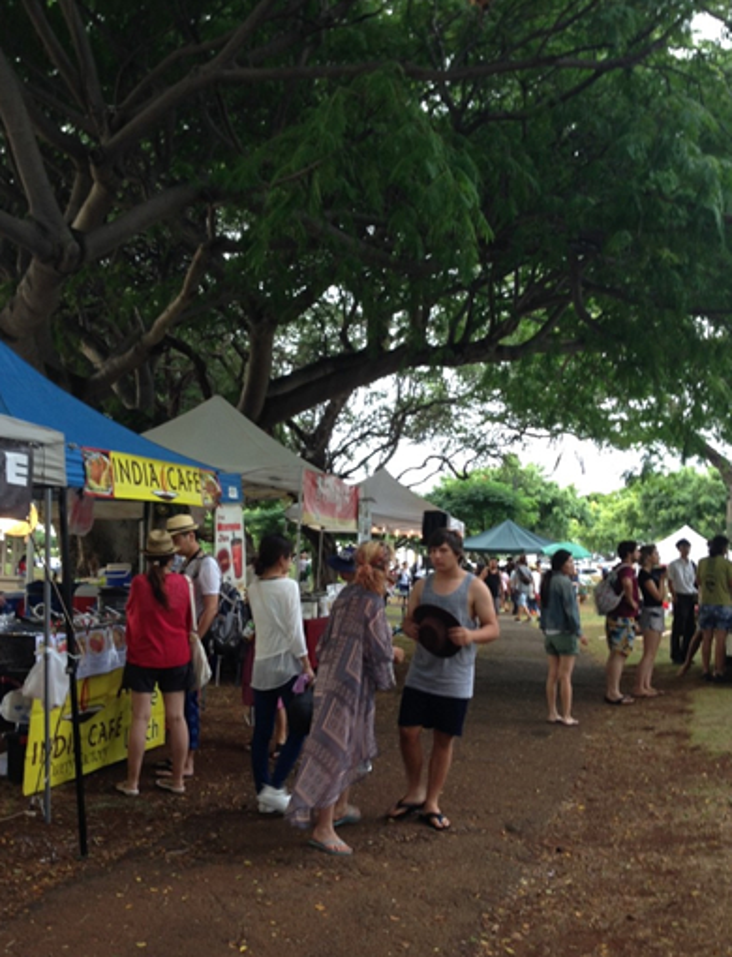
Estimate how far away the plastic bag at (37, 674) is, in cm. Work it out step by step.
Endpoints: (54, 647), (32, 699)
True span ≈ 34.1 cm
Apparent span = sqrt((54 - 32)^2 + (699 - 647)^2) = 56 px
Focal length ≈ 1050 px
Distance from the camera = focal length * true span / apparent span = 1050 * 34.1 / 56 = 639.4 cm
